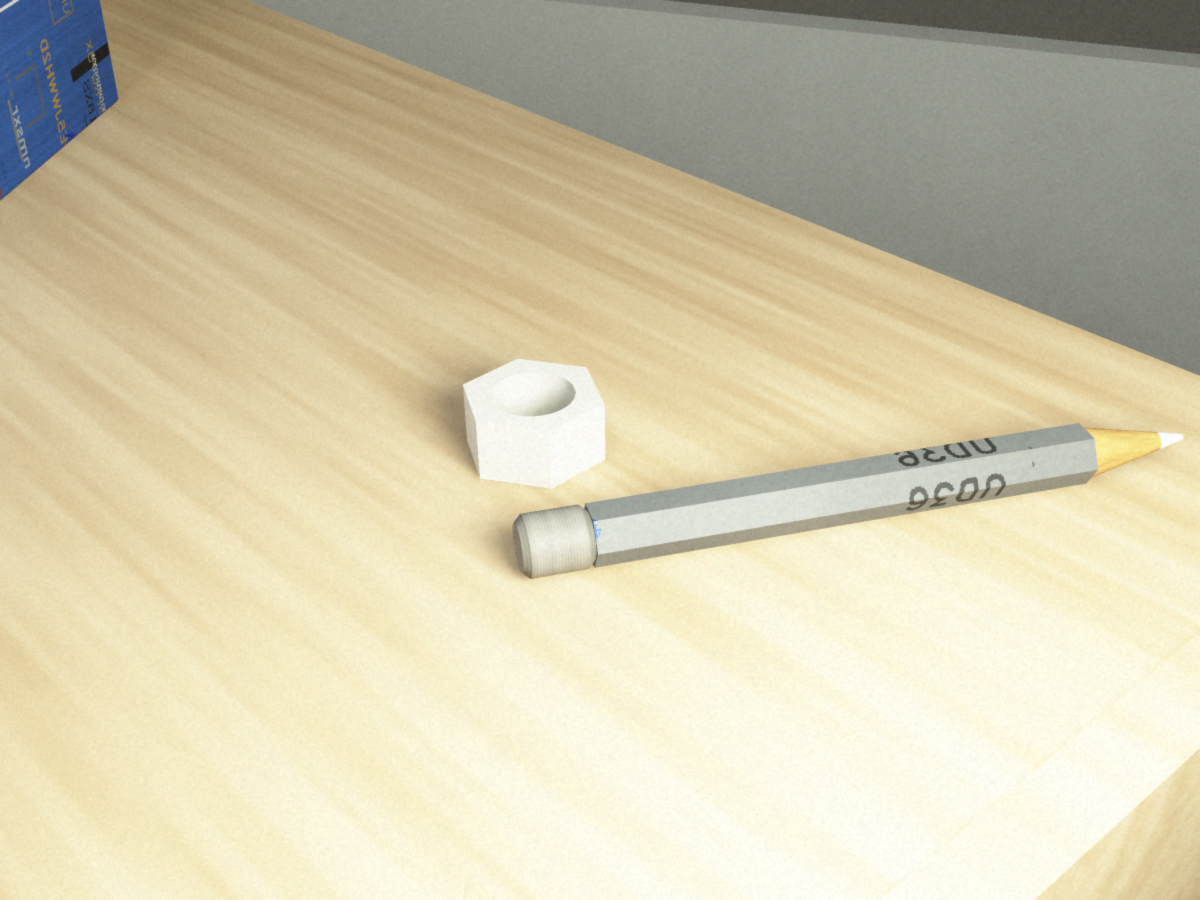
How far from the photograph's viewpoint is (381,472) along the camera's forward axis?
23.6 centimetres

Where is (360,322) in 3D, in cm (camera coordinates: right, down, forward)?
(-4.2, -2.2, 27.6)

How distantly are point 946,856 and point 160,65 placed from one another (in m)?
0.30

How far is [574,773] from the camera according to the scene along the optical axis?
182 mm

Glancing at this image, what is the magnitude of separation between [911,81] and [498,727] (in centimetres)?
65.9

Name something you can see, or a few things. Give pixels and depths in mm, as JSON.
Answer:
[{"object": "nut", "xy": [534, 438], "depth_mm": 227}]

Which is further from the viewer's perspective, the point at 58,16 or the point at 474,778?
the point at 58,16

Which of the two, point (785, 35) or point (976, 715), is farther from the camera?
point (785, 35)

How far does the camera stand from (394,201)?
1.051 ft

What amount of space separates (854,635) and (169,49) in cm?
27.9

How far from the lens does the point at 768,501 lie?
0.21m

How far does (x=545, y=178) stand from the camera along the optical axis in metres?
0.33

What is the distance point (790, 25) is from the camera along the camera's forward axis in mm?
796

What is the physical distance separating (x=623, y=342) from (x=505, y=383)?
0.117ft

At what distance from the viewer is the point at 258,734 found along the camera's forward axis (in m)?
0.19

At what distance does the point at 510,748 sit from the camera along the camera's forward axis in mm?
186

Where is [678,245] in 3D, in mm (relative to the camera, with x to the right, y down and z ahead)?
(15, -39, 301)
